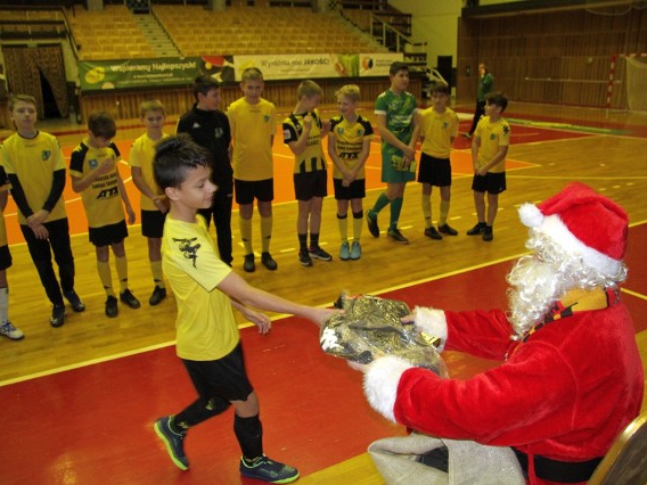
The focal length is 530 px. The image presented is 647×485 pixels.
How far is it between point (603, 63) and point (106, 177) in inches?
848

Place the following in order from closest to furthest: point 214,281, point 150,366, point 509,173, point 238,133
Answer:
point 214,281 < point 150,366 < point 238,133 < point 509,173

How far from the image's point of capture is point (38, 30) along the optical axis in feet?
63.1

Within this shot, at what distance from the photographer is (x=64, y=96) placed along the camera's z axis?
68.6 feet

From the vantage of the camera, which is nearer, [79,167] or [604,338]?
[604,338]

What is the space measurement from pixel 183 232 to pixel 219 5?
77.7 ft

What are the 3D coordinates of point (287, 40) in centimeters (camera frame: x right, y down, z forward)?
(-152, -853, 2254)

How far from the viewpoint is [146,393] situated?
12.0ft

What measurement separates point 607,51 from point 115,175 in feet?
70.6

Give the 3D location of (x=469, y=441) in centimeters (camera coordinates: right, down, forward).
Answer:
(49, 66, 177)

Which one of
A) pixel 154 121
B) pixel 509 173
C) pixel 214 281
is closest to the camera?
pixel 214 281

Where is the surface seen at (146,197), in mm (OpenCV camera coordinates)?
(-1652, -419, 4981)

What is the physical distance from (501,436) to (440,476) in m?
0.30

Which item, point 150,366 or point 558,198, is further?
point 150,366

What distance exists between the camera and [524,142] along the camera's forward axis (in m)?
13.7

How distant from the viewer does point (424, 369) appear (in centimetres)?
177

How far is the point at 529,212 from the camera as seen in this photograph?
1762 millimetres

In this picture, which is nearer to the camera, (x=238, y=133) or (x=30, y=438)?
(x=30, y=438)

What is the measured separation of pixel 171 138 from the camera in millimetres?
2553

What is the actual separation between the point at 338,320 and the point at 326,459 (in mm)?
1415

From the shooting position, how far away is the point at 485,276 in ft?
18.5

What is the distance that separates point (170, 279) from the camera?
251cm

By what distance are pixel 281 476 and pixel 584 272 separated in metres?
1.95
